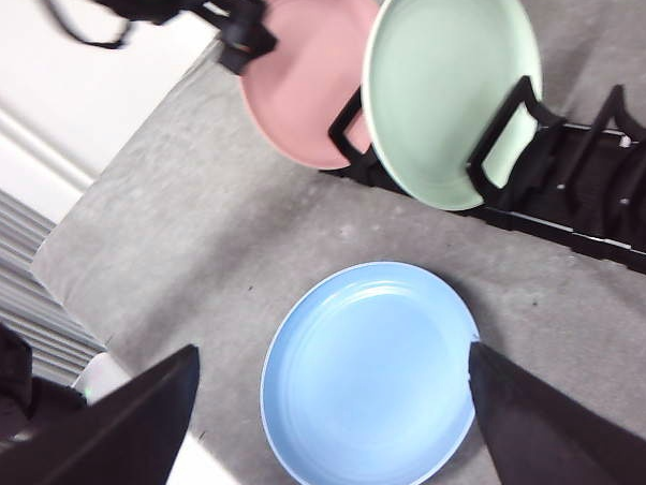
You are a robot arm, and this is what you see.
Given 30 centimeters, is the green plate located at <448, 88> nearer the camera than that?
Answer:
No
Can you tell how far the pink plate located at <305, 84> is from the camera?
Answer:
54.0 centimeters
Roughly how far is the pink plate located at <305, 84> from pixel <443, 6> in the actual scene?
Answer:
18.6 centimeters
